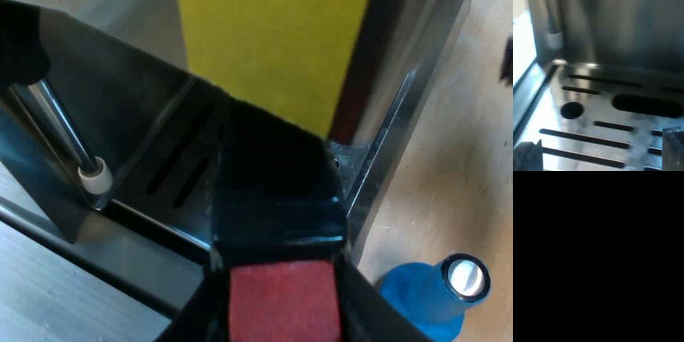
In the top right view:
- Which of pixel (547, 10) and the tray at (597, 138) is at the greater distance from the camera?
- pixel (547, 10)
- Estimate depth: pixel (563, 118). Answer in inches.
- 9.8 in
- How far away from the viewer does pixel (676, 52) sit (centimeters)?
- 26.8 cm
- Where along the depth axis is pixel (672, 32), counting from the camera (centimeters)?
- 25.8 cm
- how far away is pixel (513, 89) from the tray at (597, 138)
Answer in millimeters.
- 100 mm
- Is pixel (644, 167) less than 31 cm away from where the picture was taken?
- yep
